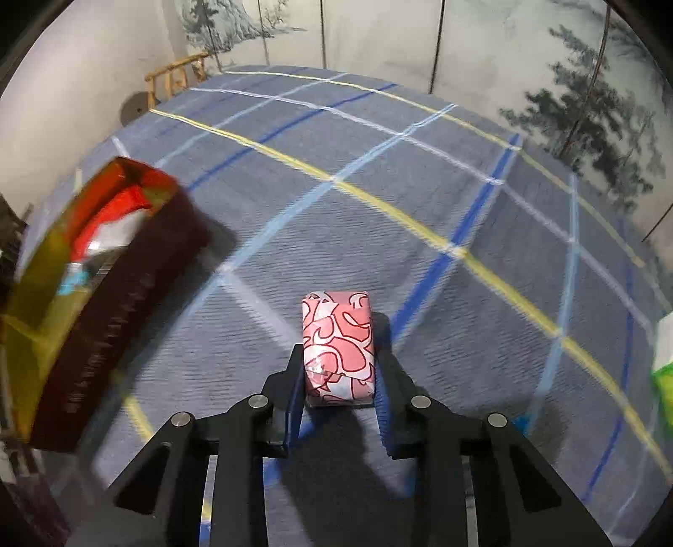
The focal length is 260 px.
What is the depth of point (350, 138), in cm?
22.8
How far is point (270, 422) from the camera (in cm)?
7.2
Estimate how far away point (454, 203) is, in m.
0.182
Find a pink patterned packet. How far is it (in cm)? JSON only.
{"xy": [335, 319], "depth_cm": 11.4}
